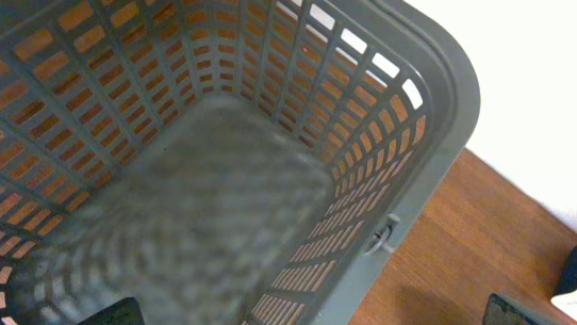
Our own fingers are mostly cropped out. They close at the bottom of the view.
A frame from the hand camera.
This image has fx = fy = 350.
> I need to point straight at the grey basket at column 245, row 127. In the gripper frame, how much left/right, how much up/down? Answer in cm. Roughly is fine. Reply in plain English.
Move 10 centimetres left and 6 centimetres down.
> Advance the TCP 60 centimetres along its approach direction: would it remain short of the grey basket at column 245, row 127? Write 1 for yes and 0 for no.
0
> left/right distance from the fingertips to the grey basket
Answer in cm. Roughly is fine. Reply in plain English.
Estimate: 10 centimetres left.
